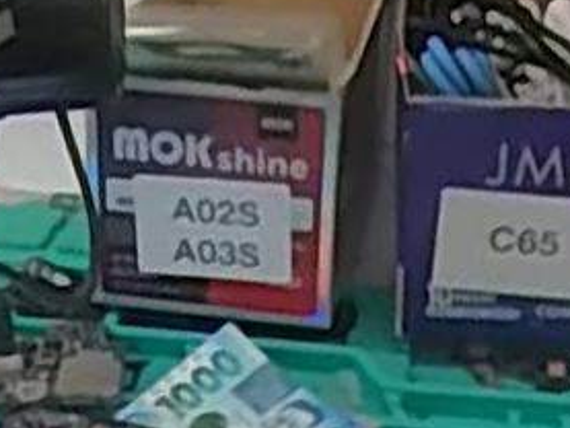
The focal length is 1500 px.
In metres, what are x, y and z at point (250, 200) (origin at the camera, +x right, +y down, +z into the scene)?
(-0.013, -0.005, 0.552)

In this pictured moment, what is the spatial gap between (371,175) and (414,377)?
0.11 meters

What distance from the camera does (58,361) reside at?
55.0 centimetres

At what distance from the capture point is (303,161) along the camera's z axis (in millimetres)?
540

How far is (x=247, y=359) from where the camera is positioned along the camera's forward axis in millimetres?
551

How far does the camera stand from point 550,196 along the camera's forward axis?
0.54m

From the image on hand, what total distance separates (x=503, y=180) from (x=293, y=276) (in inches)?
3.42

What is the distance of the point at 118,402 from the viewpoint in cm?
53.6

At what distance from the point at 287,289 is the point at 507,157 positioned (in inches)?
3.87

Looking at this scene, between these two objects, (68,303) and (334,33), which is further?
(68,303)

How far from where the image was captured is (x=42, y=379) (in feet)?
1.76

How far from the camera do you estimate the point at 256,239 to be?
21.93 inches

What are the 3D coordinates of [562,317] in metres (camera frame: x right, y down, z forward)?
(0.103, 0.038, 0.553)

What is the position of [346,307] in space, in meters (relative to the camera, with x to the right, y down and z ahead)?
(0.025, 0.037, 0.597)

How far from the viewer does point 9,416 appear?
1.717 ft

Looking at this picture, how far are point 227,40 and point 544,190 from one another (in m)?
0.12

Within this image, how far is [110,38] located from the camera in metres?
0.40

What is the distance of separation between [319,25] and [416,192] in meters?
0.07

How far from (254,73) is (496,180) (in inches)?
3.69
